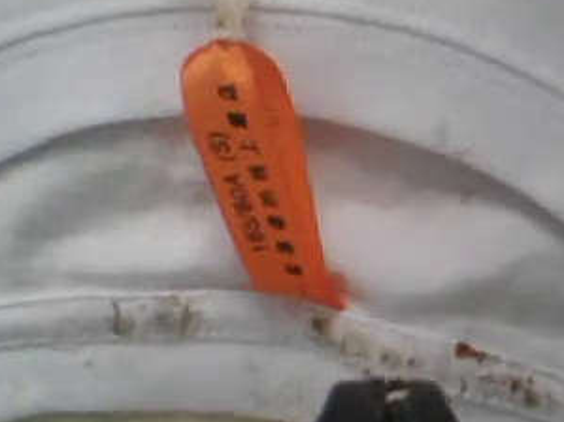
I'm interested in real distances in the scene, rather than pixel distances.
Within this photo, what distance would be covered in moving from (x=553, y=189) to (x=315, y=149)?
0.04m

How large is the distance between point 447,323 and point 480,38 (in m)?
0.05

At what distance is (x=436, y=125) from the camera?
0.510 feet

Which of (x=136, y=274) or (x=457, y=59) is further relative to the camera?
(x=136, y=274)

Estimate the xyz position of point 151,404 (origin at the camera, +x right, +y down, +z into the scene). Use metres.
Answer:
(-0.025, 0.037, 0.182)

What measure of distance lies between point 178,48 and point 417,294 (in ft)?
0.20

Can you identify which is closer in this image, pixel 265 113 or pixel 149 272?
pixel 265 113

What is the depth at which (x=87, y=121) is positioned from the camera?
0.17 meters

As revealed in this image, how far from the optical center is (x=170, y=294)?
175mm

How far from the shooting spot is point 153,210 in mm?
172

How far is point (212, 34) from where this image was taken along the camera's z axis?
0.16m

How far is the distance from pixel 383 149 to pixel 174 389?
0.06 meters

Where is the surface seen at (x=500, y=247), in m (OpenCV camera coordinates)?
(0.038, 0.006, 0.159)

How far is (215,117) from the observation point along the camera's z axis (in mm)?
148

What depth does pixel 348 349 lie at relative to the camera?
168 mm

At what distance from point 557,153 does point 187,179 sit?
0.07 m

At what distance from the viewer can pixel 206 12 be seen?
0.16 metres

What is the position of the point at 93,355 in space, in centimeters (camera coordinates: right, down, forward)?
(-3.5, 2.7, 18.2)

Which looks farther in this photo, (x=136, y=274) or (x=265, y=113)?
(x=136, y=274)

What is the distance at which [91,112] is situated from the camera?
169mm
